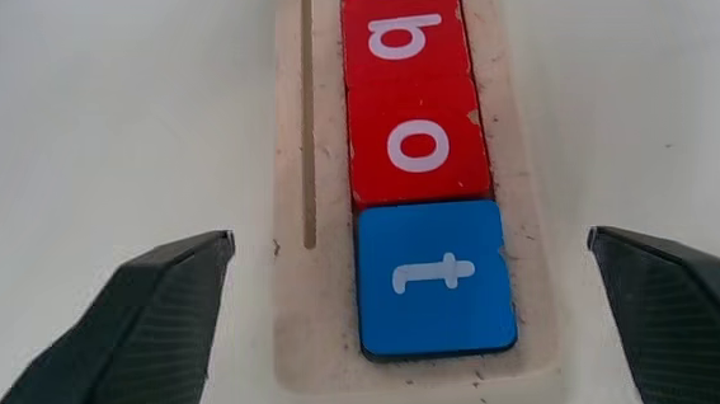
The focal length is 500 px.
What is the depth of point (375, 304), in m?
0.10
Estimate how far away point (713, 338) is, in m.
0.07
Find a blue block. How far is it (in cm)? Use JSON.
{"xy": [432, 268], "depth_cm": 10.3}
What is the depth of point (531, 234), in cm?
12.0
